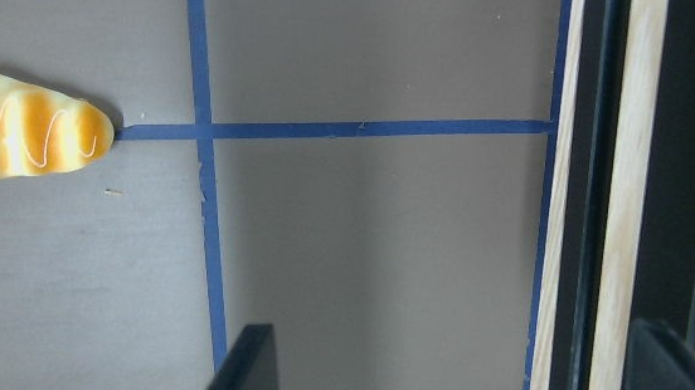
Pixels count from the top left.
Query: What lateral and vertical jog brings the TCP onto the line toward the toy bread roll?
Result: Left 8.5 in and up 1.5 in
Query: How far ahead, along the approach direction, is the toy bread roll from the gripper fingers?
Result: ~6.9 in
